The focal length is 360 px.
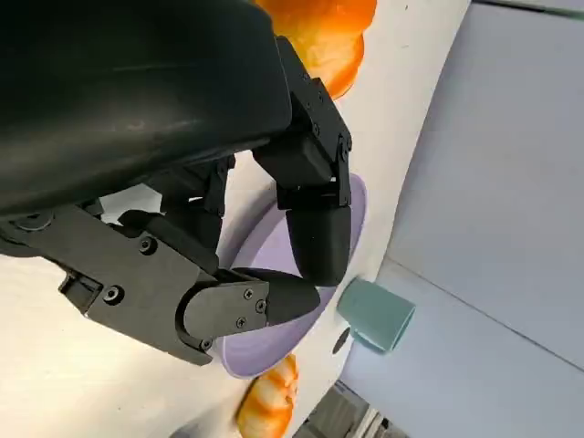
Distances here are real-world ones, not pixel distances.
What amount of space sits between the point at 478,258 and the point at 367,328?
0.190 m

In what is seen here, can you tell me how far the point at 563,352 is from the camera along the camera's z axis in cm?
48.1

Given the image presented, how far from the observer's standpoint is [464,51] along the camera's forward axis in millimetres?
428

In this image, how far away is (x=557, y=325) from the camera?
0.474 meters

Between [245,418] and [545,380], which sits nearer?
[245,418]

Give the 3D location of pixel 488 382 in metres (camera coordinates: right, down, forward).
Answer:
(0.305, 0.260, 0.566)

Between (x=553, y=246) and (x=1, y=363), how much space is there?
536 mm

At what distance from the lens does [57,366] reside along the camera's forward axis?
0.590 ft

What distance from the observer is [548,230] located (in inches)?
17.37

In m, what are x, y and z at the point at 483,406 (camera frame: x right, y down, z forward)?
(0.308, 0.309, 0.587)

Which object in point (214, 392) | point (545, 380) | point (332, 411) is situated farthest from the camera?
point (332, 411)

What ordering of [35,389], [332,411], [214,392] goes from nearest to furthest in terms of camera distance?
1. [35,389]
2. [214,392]
3. [332,411]

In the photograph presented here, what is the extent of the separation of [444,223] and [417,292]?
13.5 centimetres

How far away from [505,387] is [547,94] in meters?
0.433

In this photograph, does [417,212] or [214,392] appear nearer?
[214,392]

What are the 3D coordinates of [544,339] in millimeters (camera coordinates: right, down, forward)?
(341, 166, 490)

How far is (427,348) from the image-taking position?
24.23 inches

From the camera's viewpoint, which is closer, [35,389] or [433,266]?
[35,389]

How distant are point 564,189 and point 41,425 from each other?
20.61 inches

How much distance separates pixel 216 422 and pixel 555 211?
0.460m

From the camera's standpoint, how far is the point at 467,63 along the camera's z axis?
431 millimetres

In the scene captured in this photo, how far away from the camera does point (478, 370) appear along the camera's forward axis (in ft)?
1.864

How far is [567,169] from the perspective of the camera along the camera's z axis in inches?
16.01
